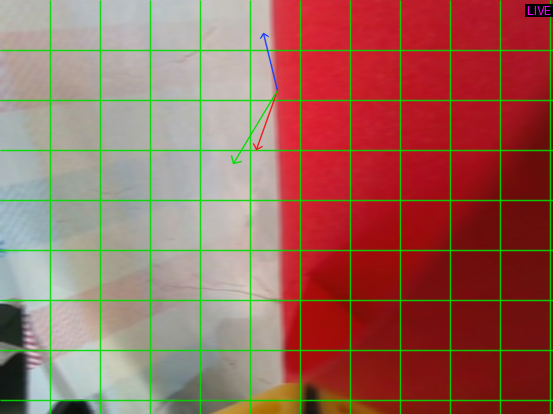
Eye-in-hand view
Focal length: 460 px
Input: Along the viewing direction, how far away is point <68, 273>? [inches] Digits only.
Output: 11.0
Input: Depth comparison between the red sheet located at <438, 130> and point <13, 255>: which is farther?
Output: point <13, 255>
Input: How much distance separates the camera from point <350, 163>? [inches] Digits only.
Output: 2.6
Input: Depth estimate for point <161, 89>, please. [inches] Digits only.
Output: 4.4
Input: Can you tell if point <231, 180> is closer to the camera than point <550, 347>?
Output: nope
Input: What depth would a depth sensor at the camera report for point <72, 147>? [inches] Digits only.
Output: 7.3
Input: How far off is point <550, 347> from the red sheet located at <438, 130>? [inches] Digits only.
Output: 1.1
